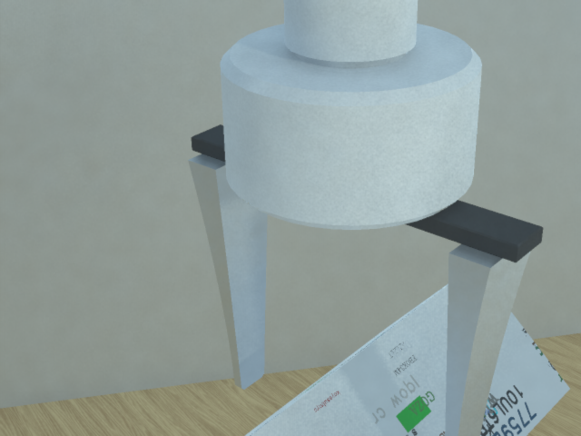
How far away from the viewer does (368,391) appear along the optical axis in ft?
1.18

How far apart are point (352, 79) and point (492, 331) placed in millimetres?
94

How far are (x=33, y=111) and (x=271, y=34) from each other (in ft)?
7.89

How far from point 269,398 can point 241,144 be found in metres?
2.63

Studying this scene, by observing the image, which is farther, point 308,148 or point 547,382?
point 547,382

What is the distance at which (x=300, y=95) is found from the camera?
269 millimetres

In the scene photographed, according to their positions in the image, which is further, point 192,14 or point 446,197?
point 192,14

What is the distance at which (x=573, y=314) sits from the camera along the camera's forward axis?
3468 millimetres

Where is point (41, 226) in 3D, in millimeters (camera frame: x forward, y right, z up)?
(2680, -701, -24)

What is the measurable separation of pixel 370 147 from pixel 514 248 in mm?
51

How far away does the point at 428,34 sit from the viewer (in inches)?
12.35

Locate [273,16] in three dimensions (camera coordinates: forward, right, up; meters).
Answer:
(2.807, -0.049, 0.592)

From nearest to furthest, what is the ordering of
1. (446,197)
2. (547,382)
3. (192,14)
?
(446,197) < (547,382) < (192,14)

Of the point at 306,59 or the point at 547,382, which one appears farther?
the point at 547,382

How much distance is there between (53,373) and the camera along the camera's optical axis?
278.1cm

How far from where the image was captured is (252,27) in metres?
2.79

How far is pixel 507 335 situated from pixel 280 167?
0.17 meters

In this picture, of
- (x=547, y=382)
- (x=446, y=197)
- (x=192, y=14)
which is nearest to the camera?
(x=446, y=197)

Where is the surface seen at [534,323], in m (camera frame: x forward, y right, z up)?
(3.410, 0.872, -0.378)

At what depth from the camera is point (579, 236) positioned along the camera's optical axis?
3.40m

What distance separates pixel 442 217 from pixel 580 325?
3380 millimetres

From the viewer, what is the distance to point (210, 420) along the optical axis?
106.13 inches

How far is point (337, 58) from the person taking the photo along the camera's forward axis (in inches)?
11.06
